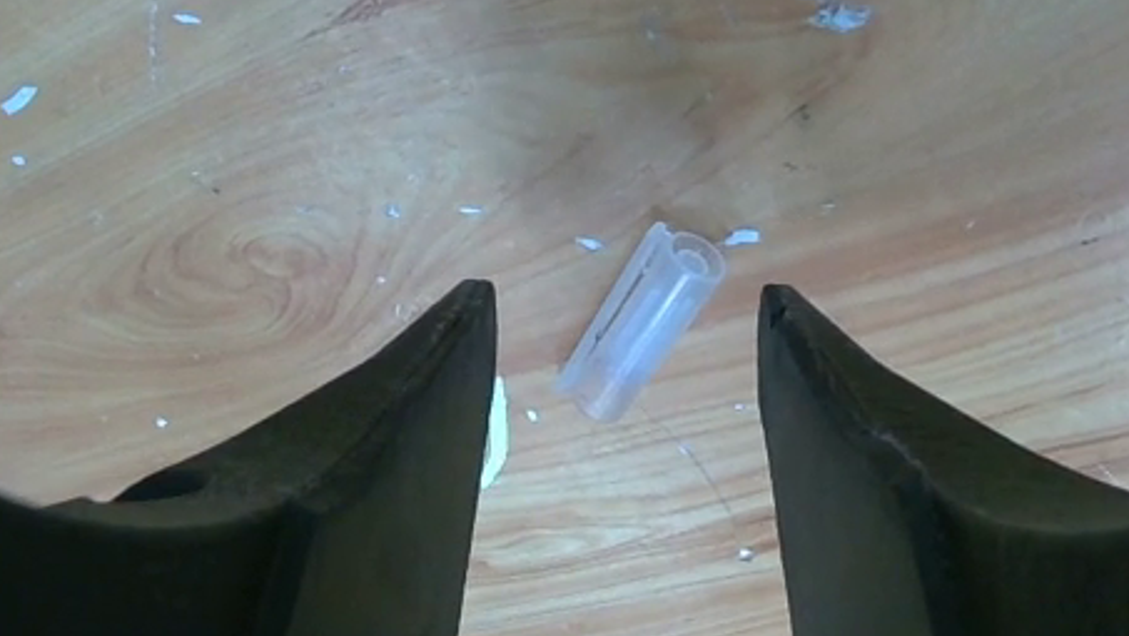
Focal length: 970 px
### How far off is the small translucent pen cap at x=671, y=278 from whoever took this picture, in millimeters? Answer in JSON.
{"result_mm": 169}

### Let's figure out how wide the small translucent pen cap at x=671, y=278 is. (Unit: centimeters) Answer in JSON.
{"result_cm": 1.5}

